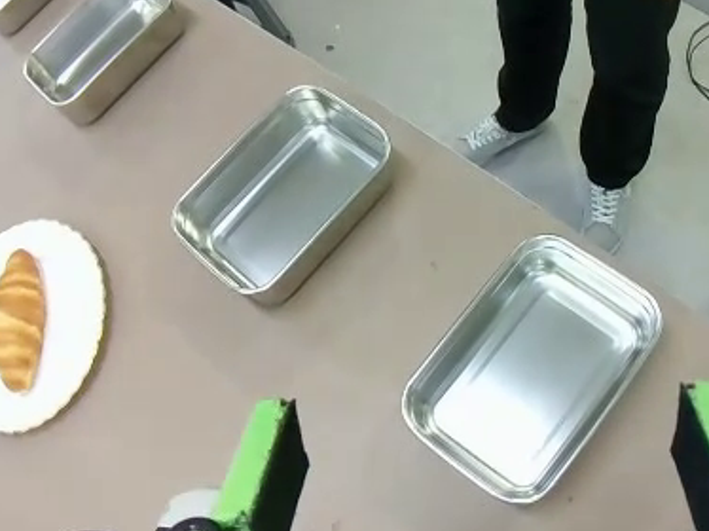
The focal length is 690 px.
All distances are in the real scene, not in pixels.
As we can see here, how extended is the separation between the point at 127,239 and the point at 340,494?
0.326m

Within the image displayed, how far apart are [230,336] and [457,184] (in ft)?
0.797

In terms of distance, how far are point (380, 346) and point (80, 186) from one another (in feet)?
1.246

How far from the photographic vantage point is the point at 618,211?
1.440 metres

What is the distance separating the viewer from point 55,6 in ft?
2.758

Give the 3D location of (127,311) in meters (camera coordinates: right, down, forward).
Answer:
(-0.217, 0.046, 0.633)

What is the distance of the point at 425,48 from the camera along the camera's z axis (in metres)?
1.812

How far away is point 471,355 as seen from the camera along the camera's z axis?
53.7cm

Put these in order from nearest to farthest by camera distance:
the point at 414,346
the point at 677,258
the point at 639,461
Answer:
the point at 639,461 → the point at 414,346 → the point at 677,258

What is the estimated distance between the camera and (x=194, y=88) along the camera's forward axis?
0.718m

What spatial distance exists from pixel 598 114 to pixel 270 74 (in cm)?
79.7

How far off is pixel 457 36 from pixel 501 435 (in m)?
1.504

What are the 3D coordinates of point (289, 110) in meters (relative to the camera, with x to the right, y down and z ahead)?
(-0.063, -0.143, 0.627)

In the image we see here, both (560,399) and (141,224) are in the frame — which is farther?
(141,224)

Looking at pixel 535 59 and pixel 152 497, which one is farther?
pixel 535 59

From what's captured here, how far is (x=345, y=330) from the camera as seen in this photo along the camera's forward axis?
576 millimetres

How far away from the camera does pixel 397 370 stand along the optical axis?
0.553 meters

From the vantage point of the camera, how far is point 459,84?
174.1cm

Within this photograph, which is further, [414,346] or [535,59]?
[535,59]

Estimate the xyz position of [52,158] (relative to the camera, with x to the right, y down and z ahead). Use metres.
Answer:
(-0.351, -0.116, 0.733)

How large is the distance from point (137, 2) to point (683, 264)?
123.6 centimetres

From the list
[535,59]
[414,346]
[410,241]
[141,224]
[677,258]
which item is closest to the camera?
[414,346]

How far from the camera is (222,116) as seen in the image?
2.275ft
